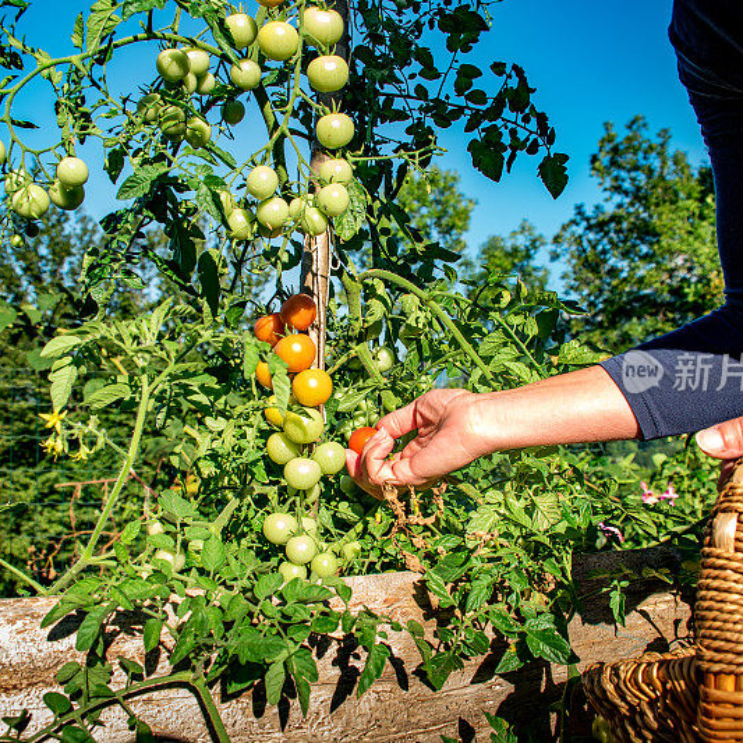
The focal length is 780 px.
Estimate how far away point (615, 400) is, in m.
0.842
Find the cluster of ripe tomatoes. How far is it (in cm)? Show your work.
Pixel: (301, 442)
Endpoints: (290, 297), (315, 576)
Size in pixels = √((315 - 290)² + (576 - 297)²) = 280 px
Physical size ≈ 32.3 cm
Depth = focal length · physical size / size in pixels = 780 · 32.3 / 280 = 90.0 cm
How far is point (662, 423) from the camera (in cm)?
85.6
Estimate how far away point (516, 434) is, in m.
0.800
